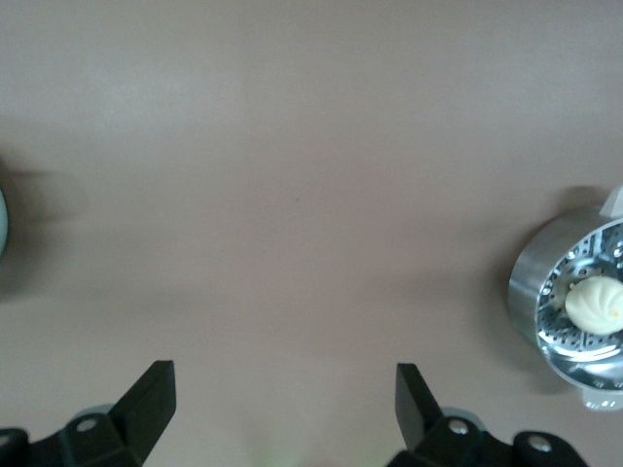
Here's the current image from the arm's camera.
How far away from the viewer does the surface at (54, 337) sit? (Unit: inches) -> Around 23.0in
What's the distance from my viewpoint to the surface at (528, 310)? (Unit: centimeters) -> Around 49.4cm
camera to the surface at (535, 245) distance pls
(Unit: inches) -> Around 19.8in
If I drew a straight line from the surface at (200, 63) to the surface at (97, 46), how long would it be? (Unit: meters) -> Around 0.134m
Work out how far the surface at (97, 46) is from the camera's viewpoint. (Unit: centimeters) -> Around 48.0cm
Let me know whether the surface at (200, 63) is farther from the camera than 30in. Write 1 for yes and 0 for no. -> 0
